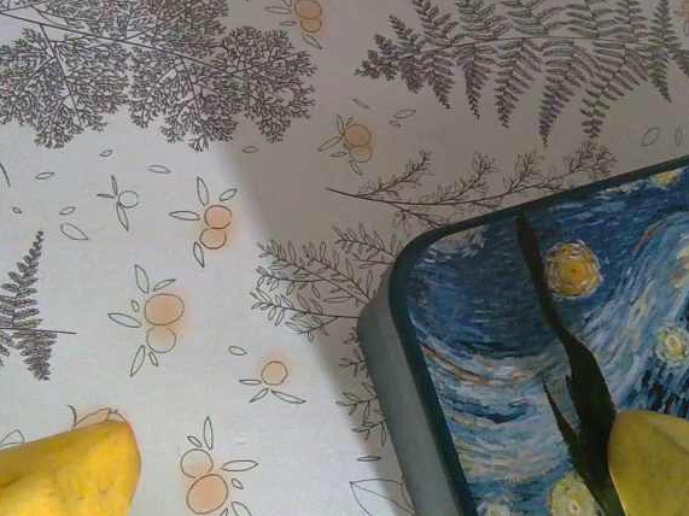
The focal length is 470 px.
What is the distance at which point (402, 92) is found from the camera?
192 mm

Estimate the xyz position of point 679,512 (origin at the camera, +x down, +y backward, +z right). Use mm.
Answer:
(41, -71, 53)

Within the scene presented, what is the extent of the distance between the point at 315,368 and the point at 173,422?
49 millimetres

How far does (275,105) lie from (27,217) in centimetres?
9.6

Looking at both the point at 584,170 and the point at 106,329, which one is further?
the point at 584,170

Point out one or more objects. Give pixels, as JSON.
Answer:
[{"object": "blue tin", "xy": [552, 379]}]

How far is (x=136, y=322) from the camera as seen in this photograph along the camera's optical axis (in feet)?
0.522

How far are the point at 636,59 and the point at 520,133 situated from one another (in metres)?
0.073

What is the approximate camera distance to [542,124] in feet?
0.640

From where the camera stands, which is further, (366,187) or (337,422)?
(366,187)

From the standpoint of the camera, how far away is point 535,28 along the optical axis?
0.679ft

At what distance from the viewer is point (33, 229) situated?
16.3cm

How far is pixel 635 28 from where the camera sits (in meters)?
0.213

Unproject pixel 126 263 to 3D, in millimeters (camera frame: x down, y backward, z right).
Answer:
(2, -164, -75)

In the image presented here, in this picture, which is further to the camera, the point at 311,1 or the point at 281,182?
the point at 311,1

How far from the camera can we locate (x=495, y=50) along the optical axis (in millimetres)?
202

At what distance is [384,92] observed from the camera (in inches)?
7.51

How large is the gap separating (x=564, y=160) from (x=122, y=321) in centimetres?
17.9
